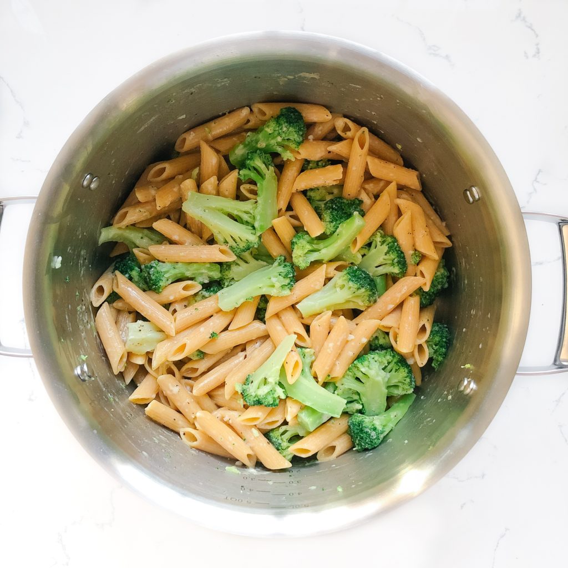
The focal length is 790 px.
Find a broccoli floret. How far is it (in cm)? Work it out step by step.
Position in the image: (341, 293)
Endpoints: (298, 308), (374, 282)
Size in the image = √((374 − 298)² + (308 − 282)²) = 80 px
Physical size ≈ 5.1 cm
Depth = focal length × physical size / size in the image = 790 × 5.1 / 80 = 50.4 cm
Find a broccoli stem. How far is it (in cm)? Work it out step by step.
Position in the image: (312, 389)
Endpoints: (298, 349), (336, 417)
Size in the image = √((336 − 298)² + (417 − 349)²) = 78 px
Physical size ≈ 4.8 cm
Depth = focal length × physical size / size in the image = 790 × 4.8 / 78 = 48.6 cm
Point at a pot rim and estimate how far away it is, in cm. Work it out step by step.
Position in the image: (276, 518)
Endpoints: (252, 34), (300, 532)
Size in the image = √((300 − 252)² + (532 − 34)²) = 500 px
Physical size ≈ 27.8 cm
Depth = focal length × physical size / size in the image = 790 × 27.8 / 500 = 43.9 cm
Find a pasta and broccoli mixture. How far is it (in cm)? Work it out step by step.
Position in the image: (275, 287)
Endpoints: (230, 457), (321, 108)
Size in the image = √((321 − 230)² + (457 − 108)²) = 361 px
Physical size ≈ 22.7 cm
Depth = focal length × physical size / size in the image = 790 × 22.7 / 361 = 49.7 cm
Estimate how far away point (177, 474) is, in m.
0.468
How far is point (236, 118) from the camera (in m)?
0.485
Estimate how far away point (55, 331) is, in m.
0.449
